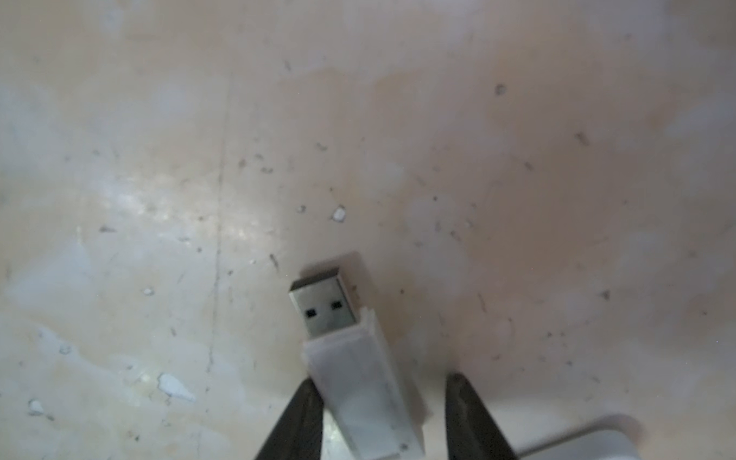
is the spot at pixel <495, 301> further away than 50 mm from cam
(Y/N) Y.
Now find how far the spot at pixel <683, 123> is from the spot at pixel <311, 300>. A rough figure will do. 9 cm.
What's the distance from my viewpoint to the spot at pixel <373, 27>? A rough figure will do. 7 cm.
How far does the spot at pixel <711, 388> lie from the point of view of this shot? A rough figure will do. 10 cm.
